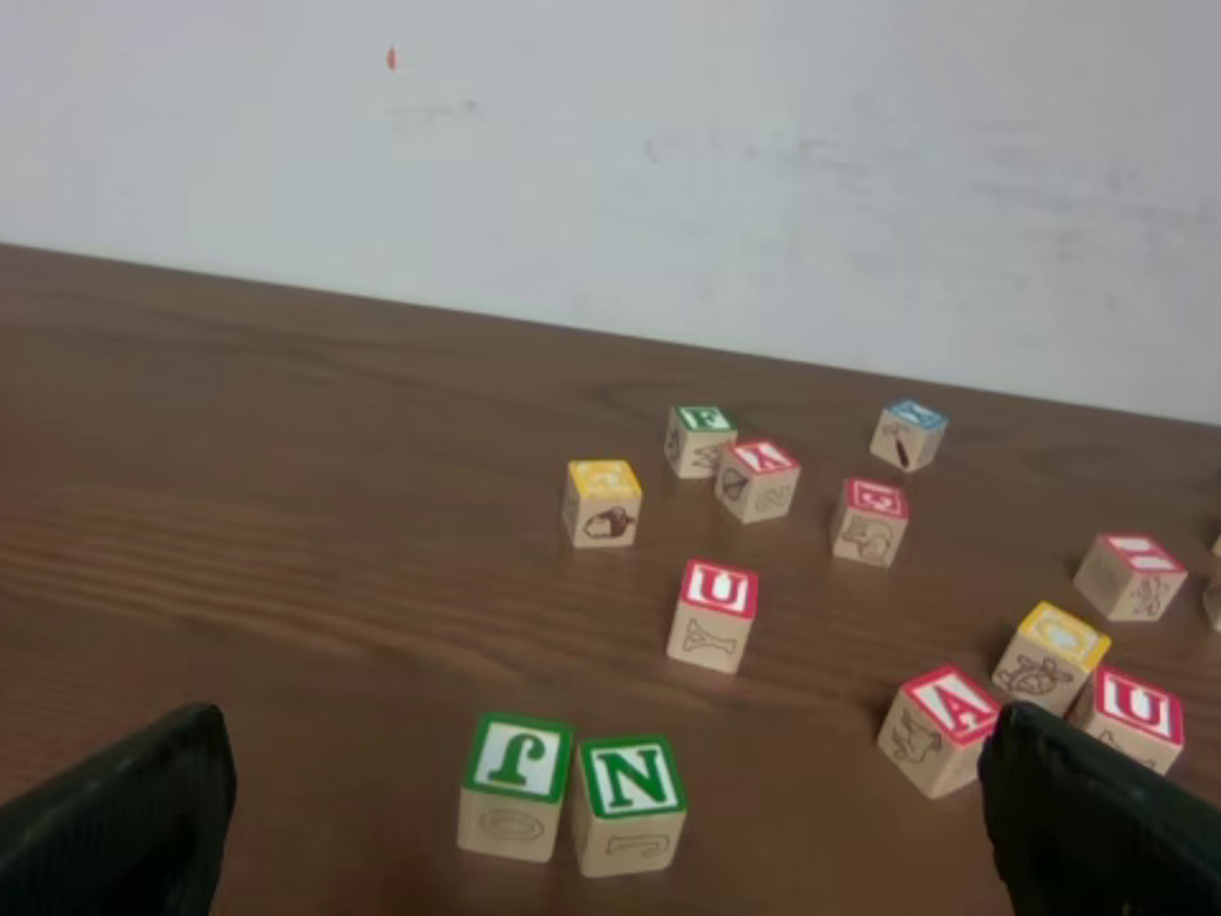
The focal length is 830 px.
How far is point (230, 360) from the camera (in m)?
0.51
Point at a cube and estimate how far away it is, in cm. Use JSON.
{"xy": [512, 790], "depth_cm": 24.4}
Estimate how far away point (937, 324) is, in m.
0.59
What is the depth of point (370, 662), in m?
0.32
